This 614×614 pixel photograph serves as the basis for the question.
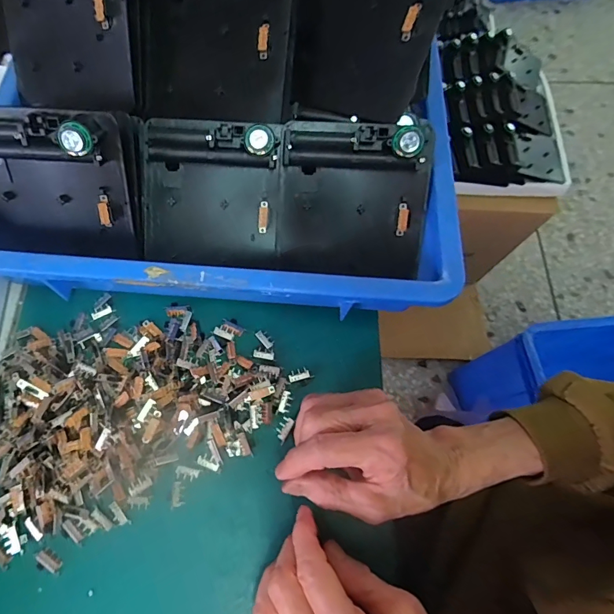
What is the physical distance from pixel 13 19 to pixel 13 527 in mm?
370

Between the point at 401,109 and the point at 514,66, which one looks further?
the point at 514,66

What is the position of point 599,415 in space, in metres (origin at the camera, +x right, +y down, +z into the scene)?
(0.198, 0.074, 0.318)

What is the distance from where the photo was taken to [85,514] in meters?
0.278

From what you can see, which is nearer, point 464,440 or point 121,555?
point 121,555

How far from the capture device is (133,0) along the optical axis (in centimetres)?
28.2

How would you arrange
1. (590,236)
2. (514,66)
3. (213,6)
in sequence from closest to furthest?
(213,6) → (514,66) → (590,236)

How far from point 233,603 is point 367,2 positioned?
0.422m

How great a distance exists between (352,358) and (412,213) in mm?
120

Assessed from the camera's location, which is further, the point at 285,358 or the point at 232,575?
the point at 285,358

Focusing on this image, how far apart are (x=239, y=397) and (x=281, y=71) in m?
0.245

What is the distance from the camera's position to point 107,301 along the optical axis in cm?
33.6

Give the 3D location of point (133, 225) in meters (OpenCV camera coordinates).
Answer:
(-0.129, -0.060, 0.298)

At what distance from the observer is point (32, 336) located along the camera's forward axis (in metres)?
0.315

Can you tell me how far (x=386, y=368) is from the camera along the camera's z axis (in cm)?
114.7

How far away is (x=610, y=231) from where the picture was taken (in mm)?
1391

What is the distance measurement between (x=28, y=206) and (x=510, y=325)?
121.7cm

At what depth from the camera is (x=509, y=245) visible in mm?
1036

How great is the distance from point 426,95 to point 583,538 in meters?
0.353

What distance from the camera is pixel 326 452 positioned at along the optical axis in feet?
0.857

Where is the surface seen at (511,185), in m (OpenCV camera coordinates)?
(0.395, -0.240, 0.871)

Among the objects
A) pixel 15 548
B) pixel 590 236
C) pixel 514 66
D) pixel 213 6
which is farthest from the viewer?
pixel 590 236

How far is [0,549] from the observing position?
10.51 inches
